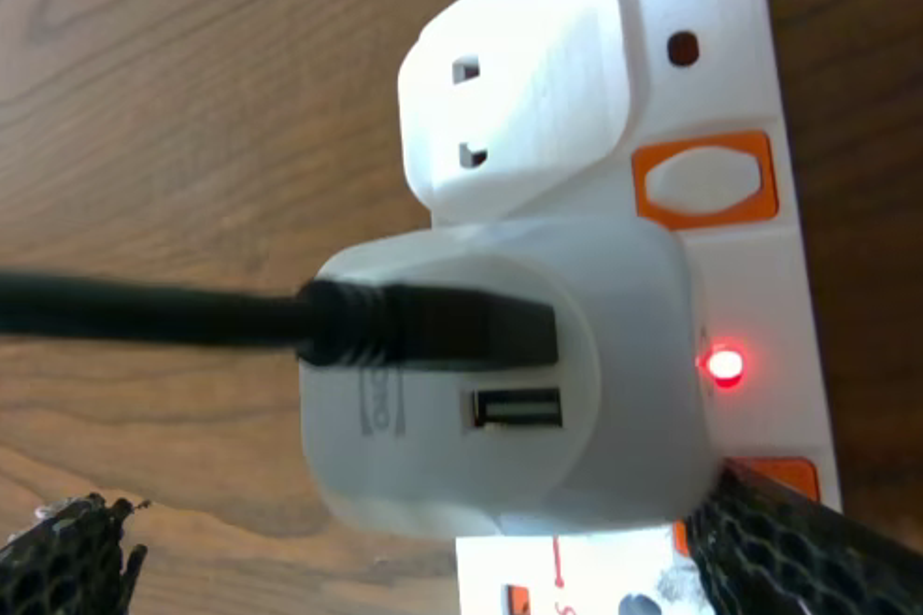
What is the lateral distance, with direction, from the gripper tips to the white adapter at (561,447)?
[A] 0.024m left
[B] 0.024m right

[B]

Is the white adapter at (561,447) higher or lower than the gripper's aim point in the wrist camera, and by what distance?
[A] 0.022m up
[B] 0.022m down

[A]

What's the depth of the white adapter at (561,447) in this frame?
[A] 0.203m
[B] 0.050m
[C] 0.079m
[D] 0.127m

[C]

